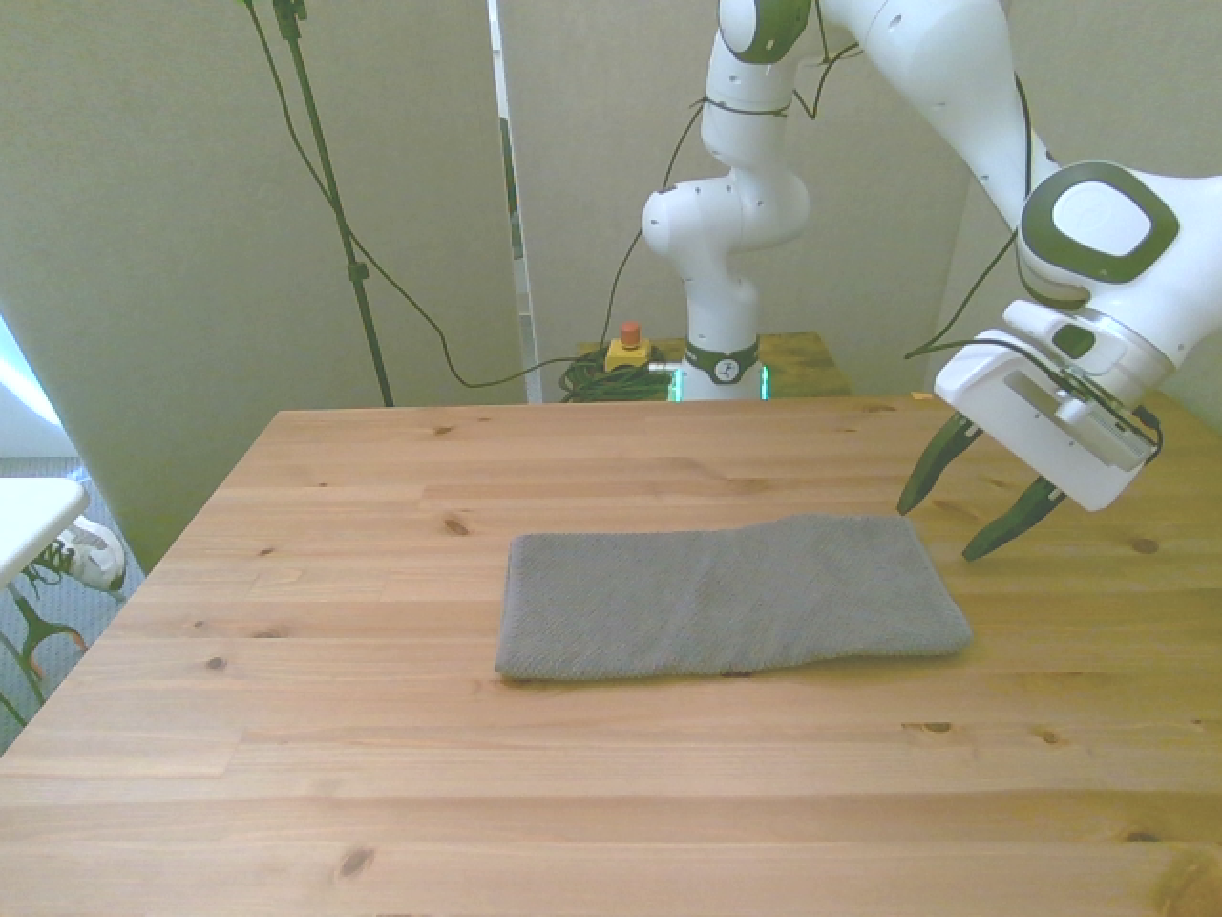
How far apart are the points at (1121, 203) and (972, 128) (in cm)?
19.5
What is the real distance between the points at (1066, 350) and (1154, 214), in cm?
11.4
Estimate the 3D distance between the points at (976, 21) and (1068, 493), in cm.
41.7
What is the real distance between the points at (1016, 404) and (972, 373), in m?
0.051
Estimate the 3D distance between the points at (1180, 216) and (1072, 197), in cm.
7.5
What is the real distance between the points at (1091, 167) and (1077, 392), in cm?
17.8
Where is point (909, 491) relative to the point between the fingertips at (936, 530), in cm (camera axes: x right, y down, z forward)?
-3.2, -3.6, -1.8
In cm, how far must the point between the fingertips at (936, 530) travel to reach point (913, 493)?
5.2
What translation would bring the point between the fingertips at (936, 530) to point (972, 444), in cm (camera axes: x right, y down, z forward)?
1.1, -7.8, -4.6
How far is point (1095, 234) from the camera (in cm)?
57.8
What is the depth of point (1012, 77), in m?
0.688
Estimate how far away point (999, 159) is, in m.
0.721
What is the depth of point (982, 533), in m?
0.687
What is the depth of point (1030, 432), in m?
0.624
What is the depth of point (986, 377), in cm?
60.3
